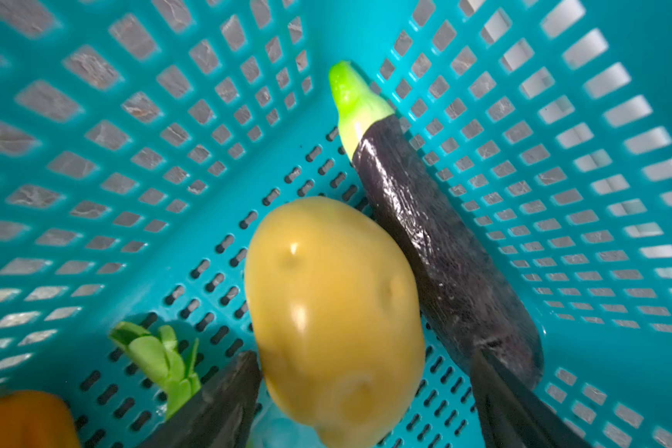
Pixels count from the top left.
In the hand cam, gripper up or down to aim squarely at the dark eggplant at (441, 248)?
up
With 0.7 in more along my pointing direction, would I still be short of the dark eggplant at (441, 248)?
yep
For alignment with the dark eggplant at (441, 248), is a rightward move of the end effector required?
yep
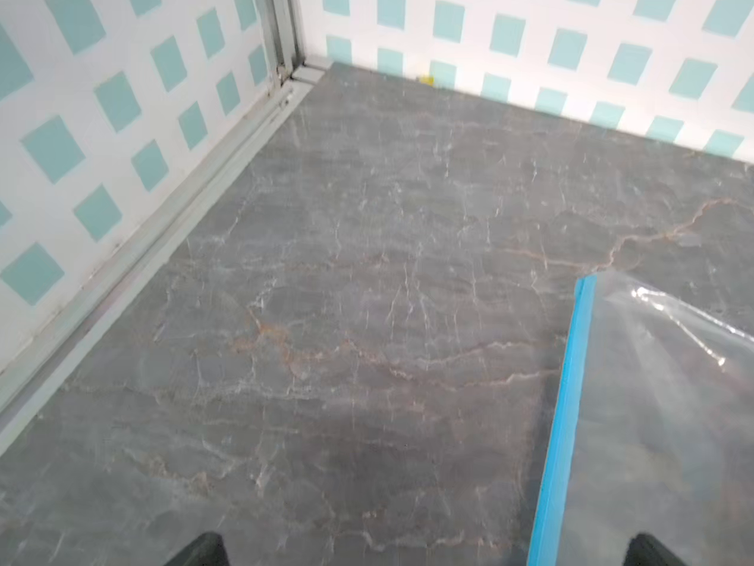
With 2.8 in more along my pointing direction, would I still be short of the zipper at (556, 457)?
yep
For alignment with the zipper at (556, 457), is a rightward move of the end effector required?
yep
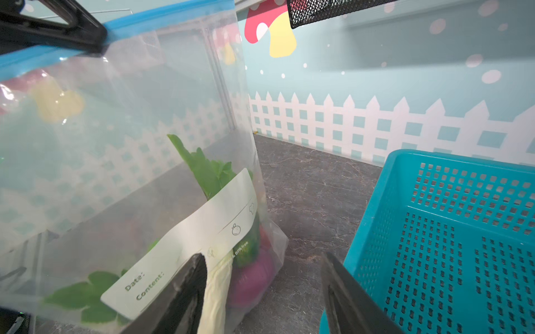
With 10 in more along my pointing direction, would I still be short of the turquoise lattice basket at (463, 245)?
nope
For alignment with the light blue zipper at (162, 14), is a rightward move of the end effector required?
nope
